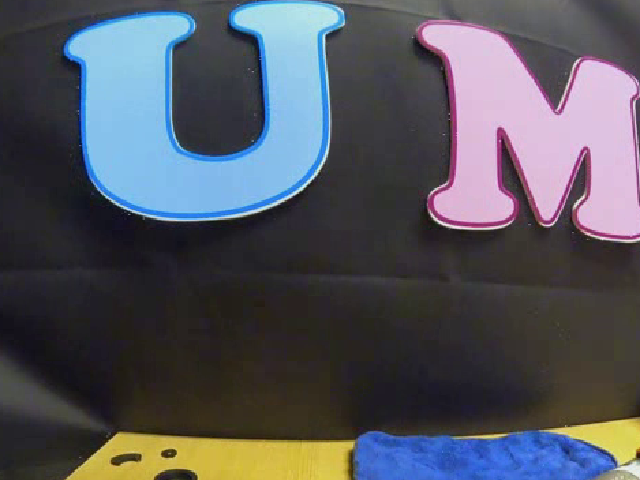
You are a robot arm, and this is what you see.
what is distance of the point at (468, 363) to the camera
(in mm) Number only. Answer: 521
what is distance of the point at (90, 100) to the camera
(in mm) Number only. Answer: 443
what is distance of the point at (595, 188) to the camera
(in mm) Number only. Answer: 489
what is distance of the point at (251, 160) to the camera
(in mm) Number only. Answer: 462
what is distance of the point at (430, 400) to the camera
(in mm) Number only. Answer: 531
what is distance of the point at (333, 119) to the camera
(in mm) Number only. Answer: 472
